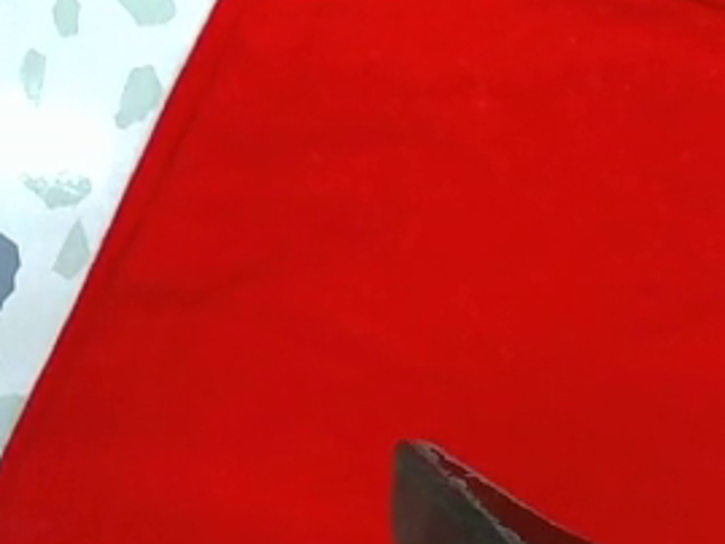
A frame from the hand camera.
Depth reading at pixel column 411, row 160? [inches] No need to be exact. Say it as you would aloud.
Eleven inches
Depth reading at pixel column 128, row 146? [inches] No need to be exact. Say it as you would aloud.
Ten inches
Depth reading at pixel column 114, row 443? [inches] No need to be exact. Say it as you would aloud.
Ten inches
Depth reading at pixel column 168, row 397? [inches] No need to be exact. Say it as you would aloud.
Ten inches
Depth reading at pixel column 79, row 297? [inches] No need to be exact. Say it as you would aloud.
Ten inches
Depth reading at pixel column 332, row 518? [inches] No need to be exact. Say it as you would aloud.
Eleven inches
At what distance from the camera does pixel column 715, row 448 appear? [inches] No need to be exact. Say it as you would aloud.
Eleven inches
